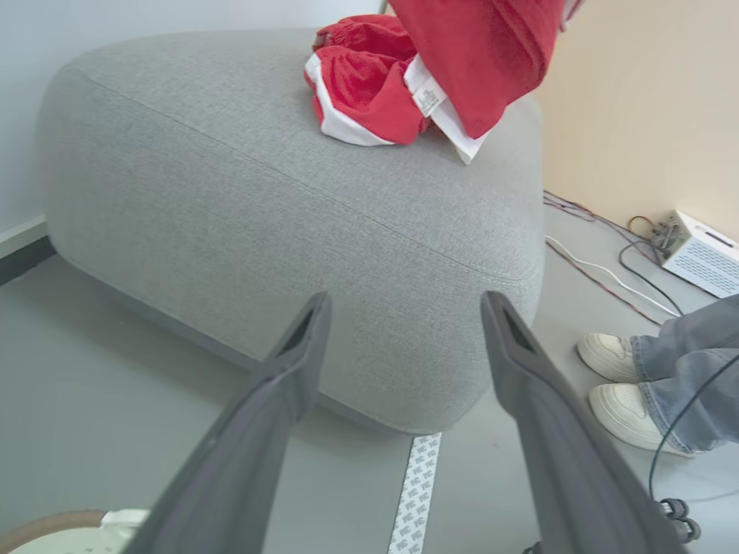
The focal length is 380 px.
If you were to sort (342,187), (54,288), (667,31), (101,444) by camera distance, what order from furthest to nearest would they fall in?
(667,31) > (54,288) > (101,444) > (342,187)

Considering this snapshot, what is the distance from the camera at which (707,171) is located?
118.5 cm

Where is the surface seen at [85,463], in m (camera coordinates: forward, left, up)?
(0.402, 0.304, -0.200)

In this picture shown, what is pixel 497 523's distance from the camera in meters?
0.471

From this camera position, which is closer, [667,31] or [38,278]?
[38,278]

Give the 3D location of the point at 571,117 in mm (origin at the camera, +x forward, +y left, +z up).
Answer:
(1284, -722, 574)

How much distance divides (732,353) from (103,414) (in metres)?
0.912

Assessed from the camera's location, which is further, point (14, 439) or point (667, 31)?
point (667, 31)

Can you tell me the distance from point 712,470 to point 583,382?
308 millimetres

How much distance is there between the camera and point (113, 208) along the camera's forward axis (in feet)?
1.282

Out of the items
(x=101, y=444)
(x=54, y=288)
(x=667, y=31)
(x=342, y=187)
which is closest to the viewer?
(x=342, y=187)

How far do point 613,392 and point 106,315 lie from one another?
0.836 m

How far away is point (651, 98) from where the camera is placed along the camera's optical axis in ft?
3.806

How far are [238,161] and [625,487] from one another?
0.366m

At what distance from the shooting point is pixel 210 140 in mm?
356

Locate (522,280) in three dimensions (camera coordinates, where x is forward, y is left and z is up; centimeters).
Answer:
(35.9, -15.2, -0.3)

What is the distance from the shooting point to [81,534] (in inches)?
10.33

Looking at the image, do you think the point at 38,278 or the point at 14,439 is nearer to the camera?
the point at 14,439

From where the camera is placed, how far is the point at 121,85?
36.5cm

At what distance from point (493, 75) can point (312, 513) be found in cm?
52.0

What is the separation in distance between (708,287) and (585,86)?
0.824 meters

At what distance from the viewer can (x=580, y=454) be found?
62mm

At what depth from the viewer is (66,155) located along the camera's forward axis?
382mm
